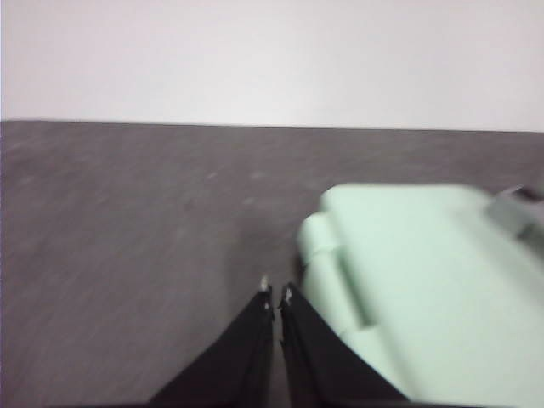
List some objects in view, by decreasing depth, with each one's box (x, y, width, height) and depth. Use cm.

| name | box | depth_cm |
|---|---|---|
| gray metal object | [488, 185, 56, 54] | 29.1 |
| pale green plastic box | [299, 184, 245, 224] | 26.4 |

